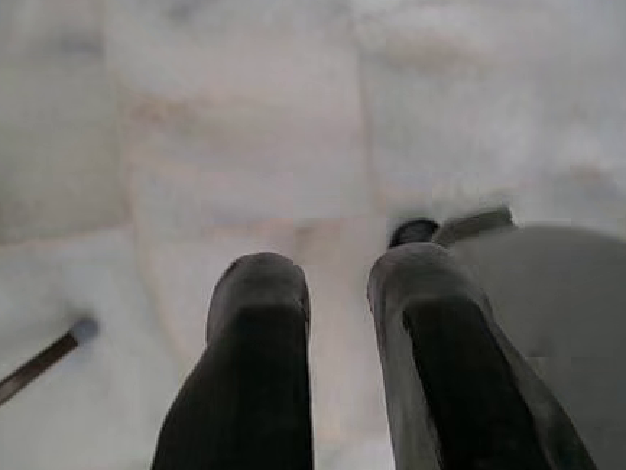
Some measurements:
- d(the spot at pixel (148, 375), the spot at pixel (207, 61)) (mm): 354
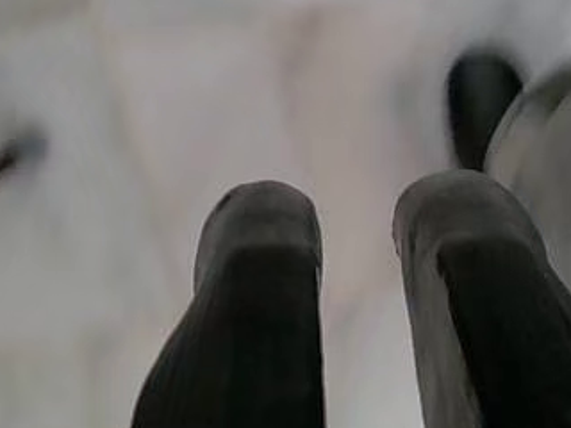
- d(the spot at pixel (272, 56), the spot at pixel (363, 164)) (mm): 119
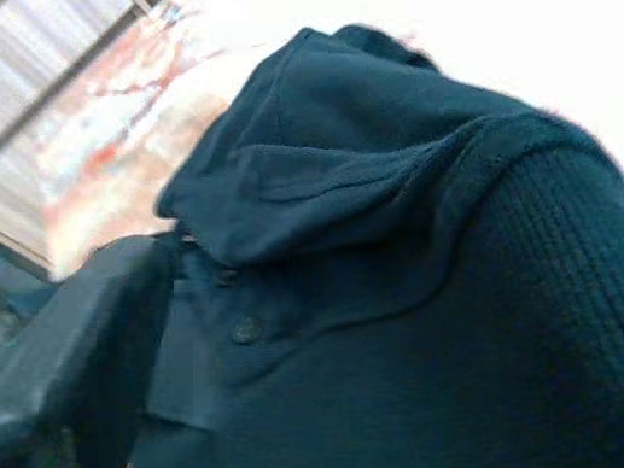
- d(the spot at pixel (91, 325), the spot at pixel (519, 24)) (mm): 250
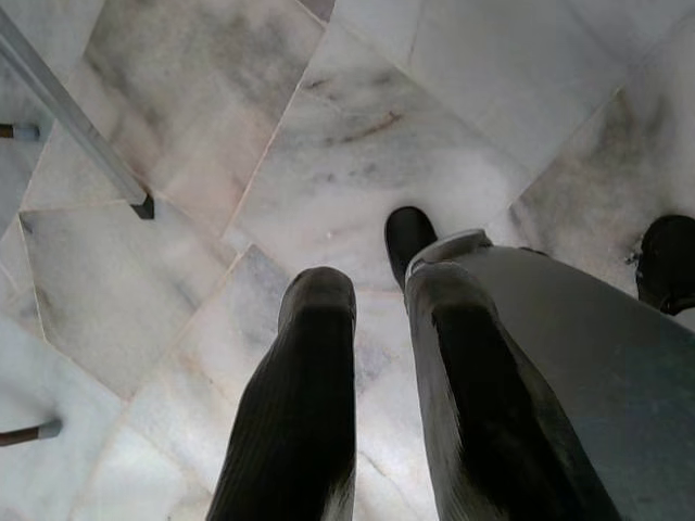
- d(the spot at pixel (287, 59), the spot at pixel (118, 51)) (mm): 246
